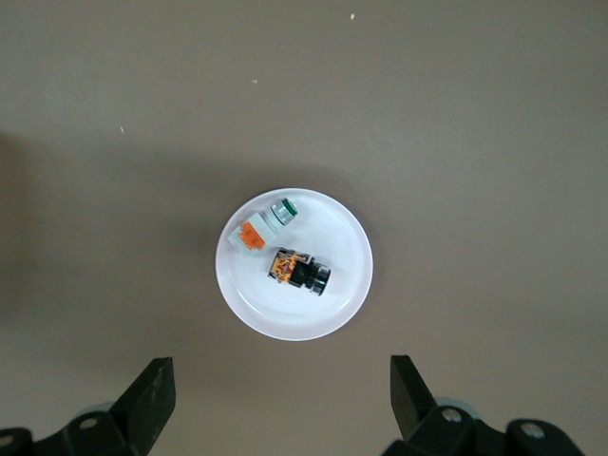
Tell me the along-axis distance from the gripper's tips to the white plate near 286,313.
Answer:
11.2in
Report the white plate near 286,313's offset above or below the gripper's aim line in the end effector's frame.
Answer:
3.0in down
